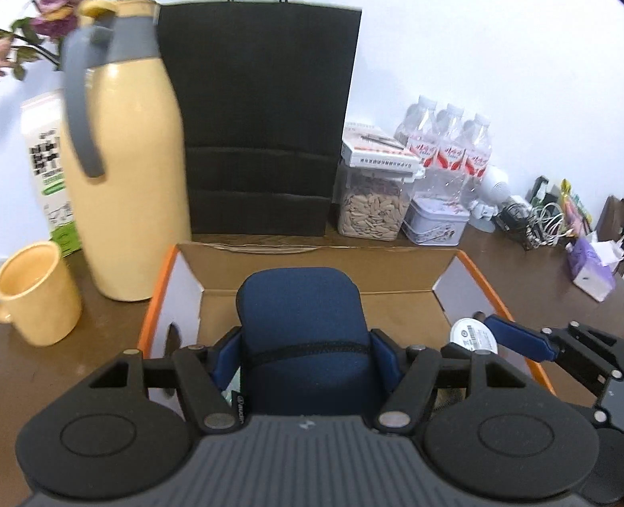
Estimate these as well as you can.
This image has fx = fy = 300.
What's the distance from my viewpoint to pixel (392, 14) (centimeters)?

Approximately 35.3 centimeters.

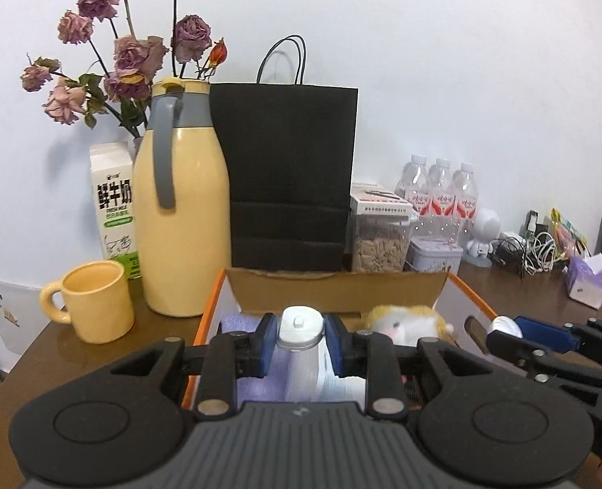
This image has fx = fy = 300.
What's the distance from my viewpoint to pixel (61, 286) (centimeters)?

Approximately 27.9 centimeters.

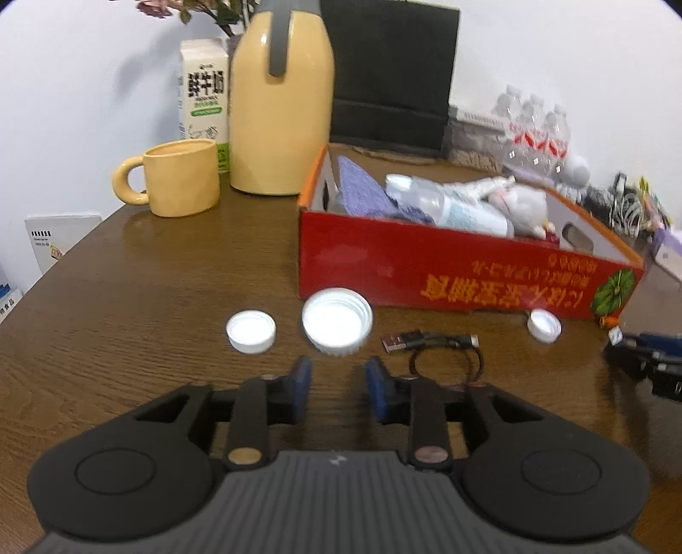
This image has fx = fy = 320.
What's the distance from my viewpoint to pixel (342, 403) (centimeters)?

Approximately 16.1 centimeters.

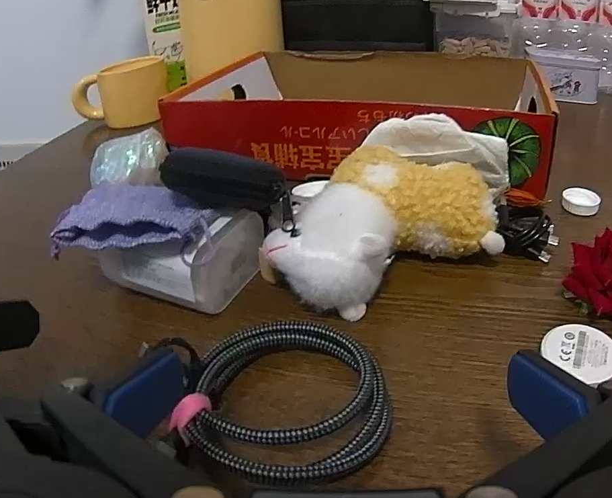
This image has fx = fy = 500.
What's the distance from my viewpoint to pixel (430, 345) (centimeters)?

Approximately 23.4 centimeters.

